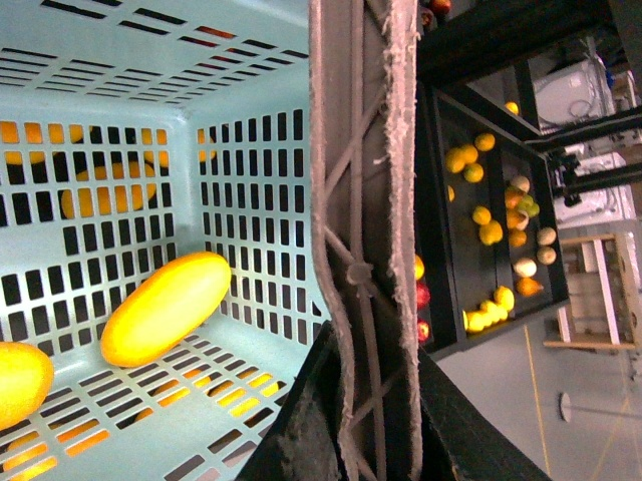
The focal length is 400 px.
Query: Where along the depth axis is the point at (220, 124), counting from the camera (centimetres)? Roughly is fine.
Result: 32
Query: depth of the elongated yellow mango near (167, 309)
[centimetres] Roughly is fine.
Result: 30
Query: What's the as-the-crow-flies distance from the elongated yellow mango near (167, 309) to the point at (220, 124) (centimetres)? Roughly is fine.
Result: 15
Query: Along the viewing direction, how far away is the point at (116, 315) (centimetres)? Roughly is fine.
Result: 30
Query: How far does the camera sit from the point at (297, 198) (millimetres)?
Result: 288
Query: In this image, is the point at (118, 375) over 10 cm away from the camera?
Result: Yes
